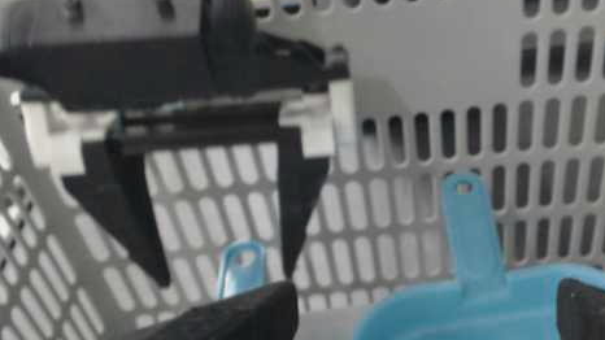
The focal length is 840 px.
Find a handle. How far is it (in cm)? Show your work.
Location: (469, 217)
Edges: (449, 238), (495, 228)
Size in pixels = √((495 − 449)² + (238 − 228)²) = 47 px
Physical size ≈ 2.4 cm
Depth = focal length × physical size / size in pixels = 840 × 2.4 / 47 = 42.9 cm
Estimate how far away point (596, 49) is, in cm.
46.5
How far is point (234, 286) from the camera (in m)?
0.45
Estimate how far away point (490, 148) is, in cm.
49.7
